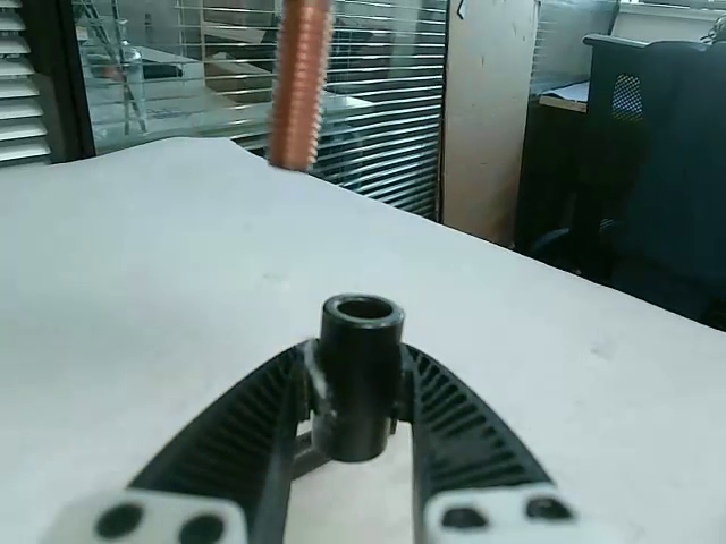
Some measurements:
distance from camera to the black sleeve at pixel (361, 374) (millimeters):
119
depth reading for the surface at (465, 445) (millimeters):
94
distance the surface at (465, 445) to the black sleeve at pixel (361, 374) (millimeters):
33
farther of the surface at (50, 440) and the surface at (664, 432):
surface at (664, 432)
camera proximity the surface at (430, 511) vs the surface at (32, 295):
surface at (430, 511)
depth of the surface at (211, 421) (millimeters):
100
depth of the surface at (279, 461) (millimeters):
95
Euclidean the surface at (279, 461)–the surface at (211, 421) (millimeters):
16
